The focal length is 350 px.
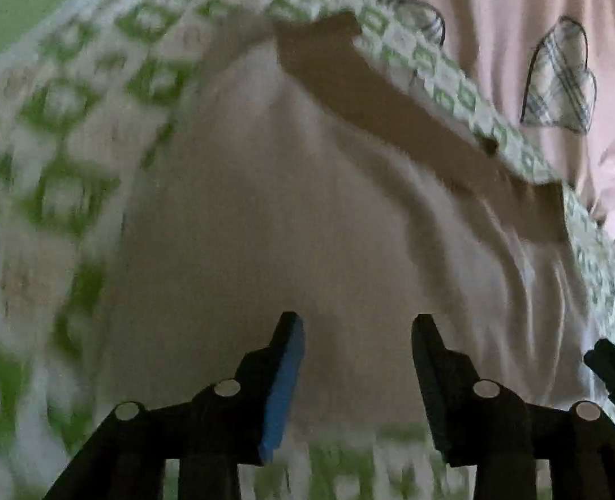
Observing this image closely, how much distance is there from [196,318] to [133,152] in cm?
8.8

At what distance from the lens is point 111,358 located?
11.5 centimetres

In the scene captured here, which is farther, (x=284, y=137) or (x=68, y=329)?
(x=284, y=137)

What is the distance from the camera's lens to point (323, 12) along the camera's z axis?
0.963ft

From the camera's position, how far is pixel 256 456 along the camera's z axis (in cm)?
6.9

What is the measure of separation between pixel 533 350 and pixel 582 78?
0.436m

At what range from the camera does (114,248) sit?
0.135 m

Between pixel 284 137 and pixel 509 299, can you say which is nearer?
pixel 284 137

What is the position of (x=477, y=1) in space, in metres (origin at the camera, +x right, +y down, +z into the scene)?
(0.208, -0.320, 0.325)

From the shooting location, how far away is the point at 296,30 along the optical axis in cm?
23.7

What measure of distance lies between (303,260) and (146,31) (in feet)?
0.613

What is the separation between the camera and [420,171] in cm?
24.9

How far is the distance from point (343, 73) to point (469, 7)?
0.875ft

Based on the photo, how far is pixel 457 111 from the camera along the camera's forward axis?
14.82 inches

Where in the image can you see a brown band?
[421,116]

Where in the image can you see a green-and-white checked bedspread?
[52, 134]

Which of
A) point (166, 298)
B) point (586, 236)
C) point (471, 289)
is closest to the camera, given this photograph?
point (166, 298)

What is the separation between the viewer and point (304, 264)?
17.5 centimetres

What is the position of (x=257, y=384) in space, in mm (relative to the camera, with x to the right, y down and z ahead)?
(-13, 34, 84)

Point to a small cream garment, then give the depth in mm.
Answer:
[334,218], 192 mm
